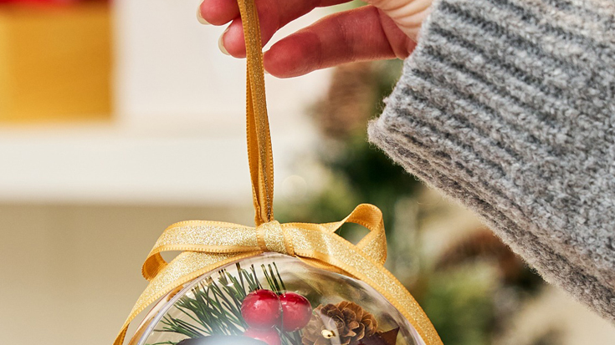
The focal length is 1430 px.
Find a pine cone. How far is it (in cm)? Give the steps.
Position in the image: (337, 327)
Edges: (303, 340), (373, 315)
Apparent size = √((373 - 303)² + (340 - 315)²) = 74 px
Actual size ≈ 2.2 cm
Depth = focal length × actual size / apparent size = 1430 × 2.2 / 74 = 42.5 cm
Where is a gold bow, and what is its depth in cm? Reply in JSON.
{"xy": [269, 237], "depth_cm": 42.3}
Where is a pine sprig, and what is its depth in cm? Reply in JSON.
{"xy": [210, 316], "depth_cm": 41.8}
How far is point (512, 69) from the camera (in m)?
0.423
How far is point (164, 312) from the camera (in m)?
0.429
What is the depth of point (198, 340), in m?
0.416
